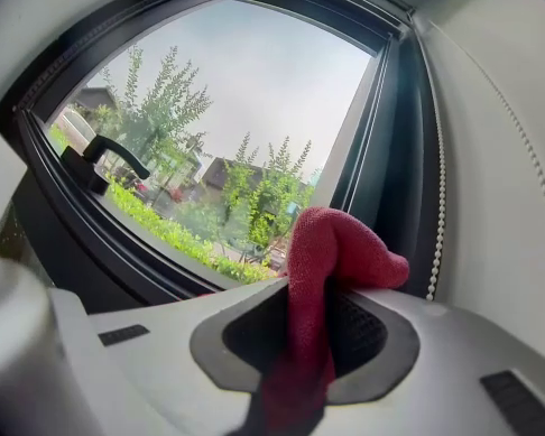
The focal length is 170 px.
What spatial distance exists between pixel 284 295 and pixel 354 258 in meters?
0.045

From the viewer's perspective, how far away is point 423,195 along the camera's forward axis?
4.30 inches

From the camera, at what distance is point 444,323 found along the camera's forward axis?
3.5 centimetres

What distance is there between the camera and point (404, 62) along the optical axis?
20.0 cm

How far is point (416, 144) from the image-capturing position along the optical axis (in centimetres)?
12.9

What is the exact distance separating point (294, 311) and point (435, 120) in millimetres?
253

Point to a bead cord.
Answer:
(442,176)

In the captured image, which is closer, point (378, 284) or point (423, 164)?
point (378, 284)

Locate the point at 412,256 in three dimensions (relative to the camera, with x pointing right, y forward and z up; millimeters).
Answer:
(103, 101, -32)

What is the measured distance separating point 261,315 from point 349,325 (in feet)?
0.141

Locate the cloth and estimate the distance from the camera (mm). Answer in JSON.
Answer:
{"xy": [323, 265], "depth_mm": 92}

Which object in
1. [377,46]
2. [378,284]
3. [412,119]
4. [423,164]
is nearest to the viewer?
[378,284]

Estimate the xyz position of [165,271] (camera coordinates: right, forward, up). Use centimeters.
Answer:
(-9.3, 13.9, -4.7)

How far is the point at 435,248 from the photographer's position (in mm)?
93

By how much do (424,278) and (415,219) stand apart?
0.049 m

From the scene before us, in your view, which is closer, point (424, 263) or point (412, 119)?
point (424, 263)

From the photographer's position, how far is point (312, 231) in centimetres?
9.5

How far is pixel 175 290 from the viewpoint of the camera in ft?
0.418

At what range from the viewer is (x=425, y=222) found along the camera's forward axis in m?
0.102
